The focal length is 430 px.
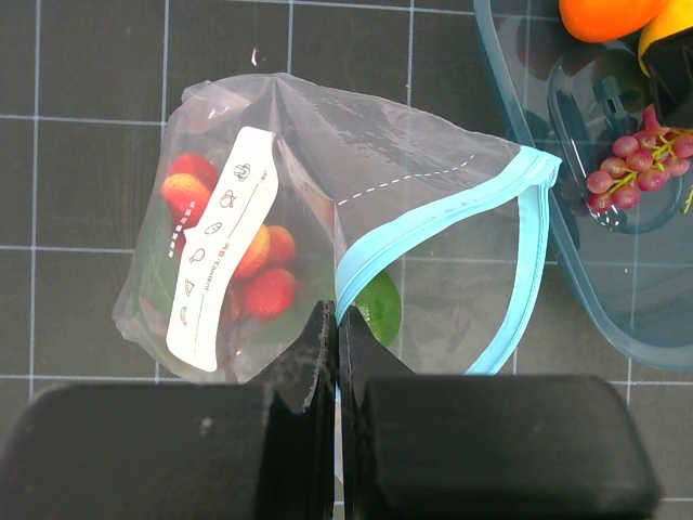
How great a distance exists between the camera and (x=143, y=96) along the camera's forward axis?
355 mm

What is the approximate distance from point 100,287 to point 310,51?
10.57 inches

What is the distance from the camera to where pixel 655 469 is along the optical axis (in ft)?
1.27

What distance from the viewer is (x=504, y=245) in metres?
0.38

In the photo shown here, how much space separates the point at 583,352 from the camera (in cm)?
38.2

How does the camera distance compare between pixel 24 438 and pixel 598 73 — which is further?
pixel 598 73

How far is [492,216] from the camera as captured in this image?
375mm

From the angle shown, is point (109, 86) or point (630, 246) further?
point (630, 246)

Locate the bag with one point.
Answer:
[358,141]

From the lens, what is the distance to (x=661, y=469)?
38.9 cm

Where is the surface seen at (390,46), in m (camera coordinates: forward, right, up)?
(0.366, 0.037, 0.187)

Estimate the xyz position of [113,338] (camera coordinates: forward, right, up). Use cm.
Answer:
(35.7, -19.9, -6.4)

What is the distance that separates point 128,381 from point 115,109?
230 millimetres

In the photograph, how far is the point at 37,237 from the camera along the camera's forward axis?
35.2 cm

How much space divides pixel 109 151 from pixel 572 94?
0.40m

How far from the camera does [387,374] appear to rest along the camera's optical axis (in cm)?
8.4

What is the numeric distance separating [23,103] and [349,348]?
0.40 m

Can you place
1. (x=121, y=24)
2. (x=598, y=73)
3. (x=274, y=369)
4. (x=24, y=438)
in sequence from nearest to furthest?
(x=24, y=438)
(x=274, y=369)
(x=121, y=24)
(x=598, y=73)
